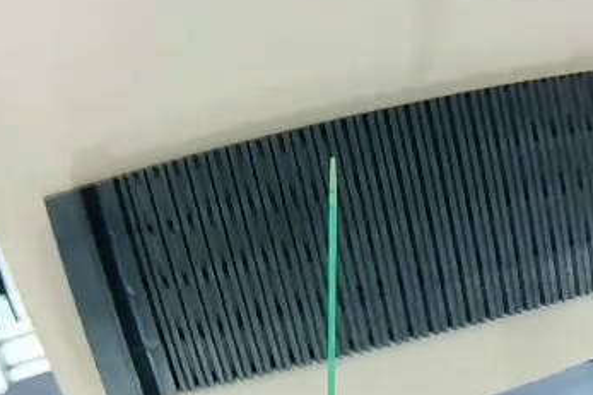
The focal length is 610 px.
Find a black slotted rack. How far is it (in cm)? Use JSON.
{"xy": [371, 253], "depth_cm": 45.7}
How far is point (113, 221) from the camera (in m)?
0.437
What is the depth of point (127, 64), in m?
0.435
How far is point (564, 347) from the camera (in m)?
0.504
